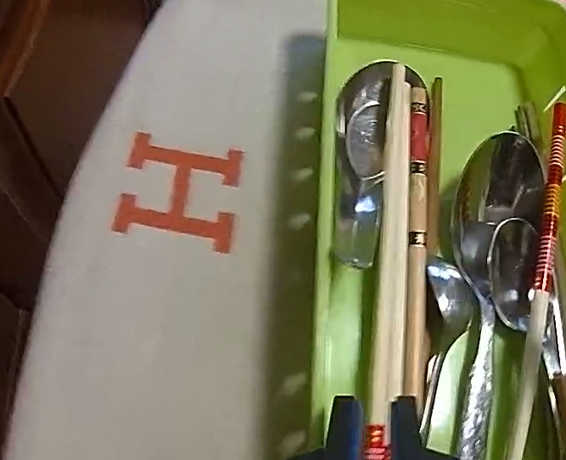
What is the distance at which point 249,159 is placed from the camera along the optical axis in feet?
0.69

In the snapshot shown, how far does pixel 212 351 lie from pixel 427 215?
0.10 metres

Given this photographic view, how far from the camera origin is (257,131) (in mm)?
217

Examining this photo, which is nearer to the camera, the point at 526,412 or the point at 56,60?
the point at 526,412

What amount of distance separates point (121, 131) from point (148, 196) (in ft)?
0.11

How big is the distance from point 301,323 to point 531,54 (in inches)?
7.01

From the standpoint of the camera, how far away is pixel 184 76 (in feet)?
0.73

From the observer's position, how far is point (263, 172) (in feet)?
0.68

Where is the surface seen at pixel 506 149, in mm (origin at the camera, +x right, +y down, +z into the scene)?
(85, -32, 189)

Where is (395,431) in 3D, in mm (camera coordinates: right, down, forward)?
(22, 41, 99)

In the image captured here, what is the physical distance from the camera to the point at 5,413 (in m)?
0.30

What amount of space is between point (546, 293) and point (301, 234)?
0.09 metres

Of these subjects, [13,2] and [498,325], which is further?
[13,2]

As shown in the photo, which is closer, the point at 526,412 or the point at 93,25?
the point at 526,412

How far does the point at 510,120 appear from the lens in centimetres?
23.1

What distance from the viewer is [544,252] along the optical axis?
0.18 metres

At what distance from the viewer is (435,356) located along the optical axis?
0.17 meters

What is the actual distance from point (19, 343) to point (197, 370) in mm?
225

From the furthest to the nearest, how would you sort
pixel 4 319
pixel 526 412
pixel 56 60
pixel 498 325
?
pixel 56 60 → pixel 4 319 → pixel 498 325 → pixel 526 412

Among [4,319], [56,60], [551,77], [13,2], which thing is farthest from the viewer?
[56,60]

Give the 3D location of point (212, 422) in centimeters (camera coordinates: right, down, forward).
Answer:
(-2.5, 6.3, 16.5)

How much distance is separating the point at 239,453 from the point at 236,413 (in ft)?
0.04

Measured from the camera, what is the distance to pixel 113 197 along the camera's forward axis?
0.20 metres
